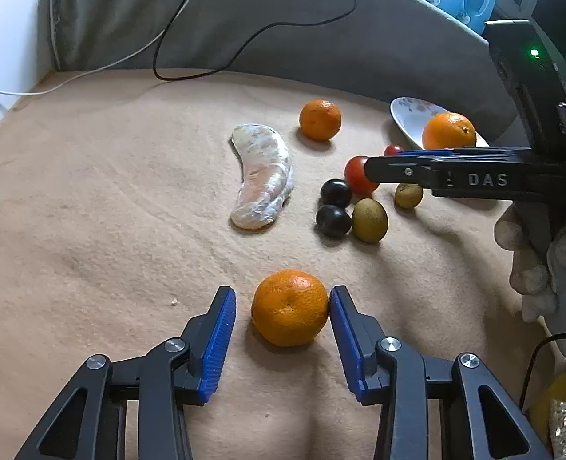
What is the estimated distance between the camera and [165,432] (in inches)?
1.70

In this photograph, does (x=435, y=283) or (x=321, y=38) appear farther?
(x=321, y=38)

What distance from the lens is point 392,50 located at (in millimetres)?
308

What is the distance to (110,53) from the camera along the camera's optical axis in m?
0.266

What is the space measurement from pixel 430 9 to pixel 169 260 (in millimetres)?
438

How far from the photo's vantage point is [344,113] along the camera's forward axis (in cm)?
31.0

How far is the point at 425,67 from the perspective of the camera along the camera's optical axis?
12.83 inches

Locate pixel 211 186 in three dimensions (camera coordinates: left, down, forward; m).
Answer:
(0.050, -0.031, 0.187)

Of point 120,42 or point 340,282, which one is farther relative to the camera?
point 120,42

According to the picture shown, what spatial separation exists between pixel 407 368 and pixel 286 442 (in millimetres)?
74

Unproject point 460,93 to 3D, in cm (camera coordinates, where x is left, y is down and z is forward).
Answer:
(-30.8, -23.3, 35.7)

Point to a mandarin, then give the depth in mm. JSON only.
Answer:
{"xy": [289, 307], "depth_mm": 110}

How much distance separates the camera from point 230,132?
0.762 feet

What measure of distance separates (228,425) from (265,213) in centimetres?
12.1

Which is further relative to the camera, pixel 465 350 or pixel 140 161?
pixel 140 161

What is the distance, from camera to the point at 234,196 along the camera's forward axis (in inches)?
7.35

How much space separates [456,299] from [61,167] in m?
0.321

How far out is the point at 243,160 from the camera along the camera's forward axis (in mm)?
207

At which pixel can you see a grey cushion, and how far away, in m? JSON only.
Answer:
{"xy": [243, 8], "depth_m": 0.256}
